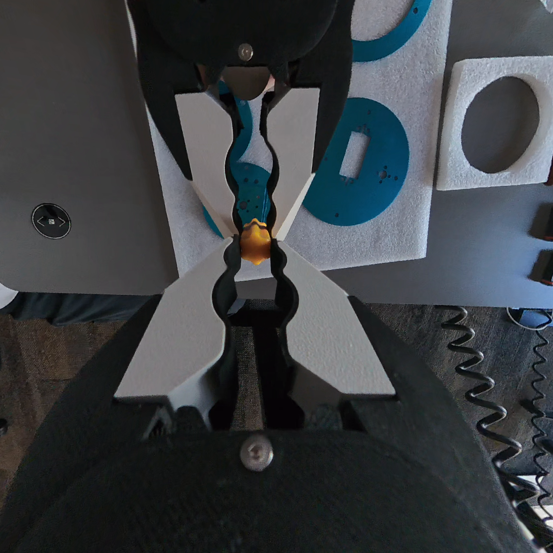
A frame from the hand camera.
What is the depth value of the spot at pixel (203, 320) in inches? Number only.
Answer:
3.3
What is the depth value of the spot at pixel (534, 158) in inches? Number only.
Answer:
11.5
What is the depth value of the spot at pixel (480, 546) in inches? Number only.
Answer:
1.7
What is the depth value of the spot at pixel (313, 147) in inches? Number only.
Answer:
5.4
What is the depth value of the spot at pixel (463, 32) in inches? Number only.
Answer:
9.8
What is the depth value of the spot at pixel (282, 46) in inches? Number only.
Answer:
4.2
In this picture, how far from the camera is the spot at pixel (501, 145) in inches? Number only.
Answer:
11.6
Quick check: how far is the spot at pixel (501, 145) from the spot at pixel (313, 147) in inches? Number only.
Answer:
10.9
